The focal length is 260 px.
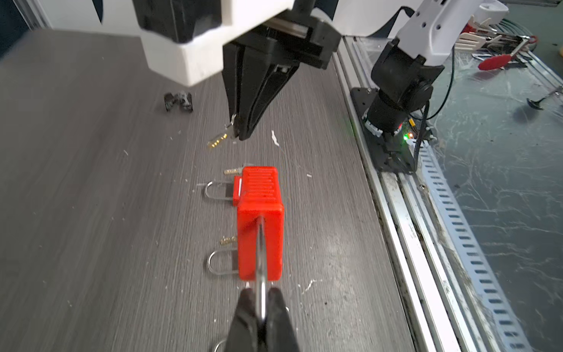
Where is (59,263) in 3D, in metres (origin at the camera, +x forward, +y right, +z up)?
(0.293, -0.272, -0.099)

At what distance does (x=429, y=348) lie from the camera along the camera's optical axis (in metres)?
0.32

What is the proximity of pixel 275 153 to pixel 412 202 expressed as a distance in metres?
0.23

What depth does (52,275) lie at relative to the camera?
11.22 inches

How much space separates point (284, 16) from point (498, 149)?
1.780 feet

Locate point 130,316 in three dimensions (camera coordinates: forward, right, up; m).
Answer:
(0.279, -0.170, -0.146)

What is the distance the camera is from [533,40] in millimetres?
740

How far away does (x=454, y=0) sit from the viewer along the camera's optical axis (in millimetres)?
321

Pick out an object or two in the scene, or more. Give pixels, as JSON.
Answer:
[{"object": "small brass-tipped key", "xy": [218, 140]}, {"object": "red plastic-bodied padlock", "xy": [250, 238]}]

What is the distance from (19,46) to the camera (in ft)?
1.60

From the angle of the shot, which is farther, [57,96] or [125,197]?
[57,96]

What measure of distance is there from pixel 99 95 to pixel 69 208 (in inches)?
8.84

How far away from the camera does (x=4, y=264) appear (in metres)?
0.28

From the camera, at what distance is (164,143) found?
1.347ft

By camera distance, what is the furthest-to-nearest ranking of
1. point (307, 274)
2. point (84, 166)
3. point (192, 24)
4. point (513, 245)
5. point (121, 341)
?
point (513, 245) → point (84, 166) → point (307, 274) → point (121, 341) → point (192, 24)

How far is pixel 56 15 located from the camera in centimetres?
56.4

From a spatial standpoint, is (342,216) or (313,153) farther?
(313,153)

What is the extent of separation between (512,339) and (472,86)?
0.50 metres
